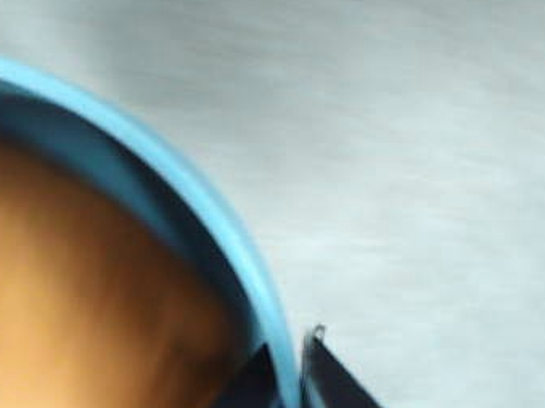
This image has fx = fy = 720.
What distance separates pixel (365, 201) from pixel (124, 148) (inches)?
about 4.6 in
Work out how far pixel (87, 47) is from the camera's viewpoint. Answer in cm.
about 26.6 cm
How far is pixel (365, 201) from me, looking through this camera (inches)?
about 9.4 in
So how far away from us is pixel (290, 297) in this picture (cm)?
about 25.7 cm
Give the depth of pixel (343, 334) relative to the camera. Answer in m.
about 0.252 m
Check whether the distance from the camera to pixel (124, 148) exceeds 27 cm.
no
